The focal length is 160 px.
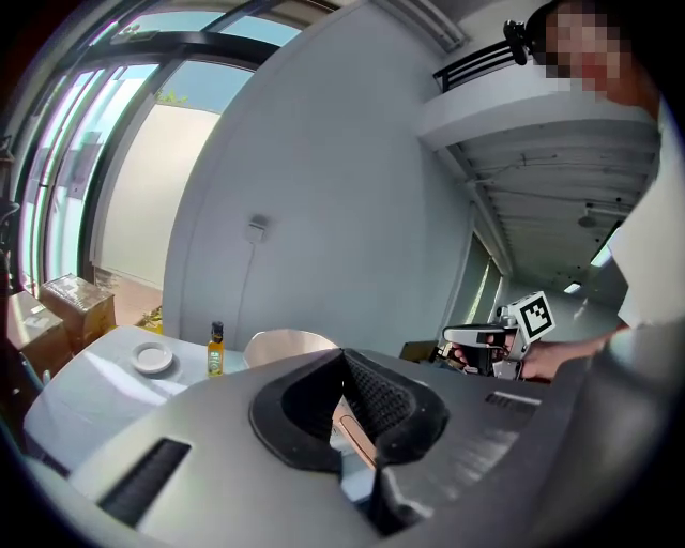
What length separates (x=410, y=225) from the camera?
1.237m

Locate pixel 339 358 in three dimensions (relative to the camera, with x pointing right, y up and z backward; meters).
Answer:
(-0.002, -0.055, -0.097)

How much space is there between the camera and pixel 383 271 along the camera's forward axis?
1154mm

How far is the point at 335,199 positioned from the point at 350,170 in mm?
226

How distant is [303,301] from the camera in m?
0.877

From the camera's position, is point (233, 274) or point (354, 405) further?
point (233, 274)

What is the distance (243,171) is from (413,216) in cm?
123.1

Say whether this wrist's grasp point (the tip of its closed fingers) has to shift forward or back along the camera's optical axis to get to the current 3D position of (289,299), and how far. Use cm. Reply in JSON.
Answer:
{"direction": "forward", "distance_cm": 72.5}

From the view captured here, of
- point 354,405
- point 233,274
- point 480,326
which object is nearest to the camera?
point 354,405

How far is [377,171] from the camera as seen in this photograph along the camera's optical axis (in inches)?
39.06

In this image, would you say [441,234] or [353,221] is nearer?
[353,221]

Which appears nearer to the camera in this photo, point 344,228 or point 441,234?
point 344,228

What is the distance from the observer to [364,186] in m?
0.959

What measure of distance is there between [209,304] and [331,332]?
2.331 ft

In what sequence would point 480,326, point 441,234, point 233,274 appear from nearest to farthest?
point 480,326 < point 233,274 < point 441,234

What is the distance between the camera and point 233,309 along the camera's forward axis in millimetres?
700

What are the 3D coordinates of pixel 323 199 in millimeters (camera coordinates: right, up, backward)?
(-109, 405, -841)

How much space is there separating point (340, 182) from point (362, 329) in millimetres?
988

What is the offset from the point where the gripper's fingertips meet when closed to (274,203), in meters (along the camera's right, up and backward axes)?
(-0.346, 0.392, -0.610)

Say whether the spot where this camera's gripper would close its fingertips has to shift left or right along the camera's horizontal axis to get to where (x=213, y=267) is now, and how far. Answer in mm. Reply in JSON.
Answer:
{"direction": "left", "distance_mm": 610}

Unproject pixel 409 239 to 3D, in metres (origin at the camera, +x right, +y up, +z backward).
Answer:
(0.538, 0.276, -1.254)

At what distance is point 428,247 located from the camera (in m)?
1.420

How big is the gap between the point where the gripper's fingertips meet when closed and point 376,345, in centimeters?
128.0

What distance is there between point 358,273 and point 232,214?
0.774 meters

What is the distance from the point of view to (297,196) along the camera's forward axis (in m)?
0.767

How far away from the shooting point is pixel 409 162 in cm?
114.5

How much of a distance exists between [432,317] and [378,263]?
1.112 metres
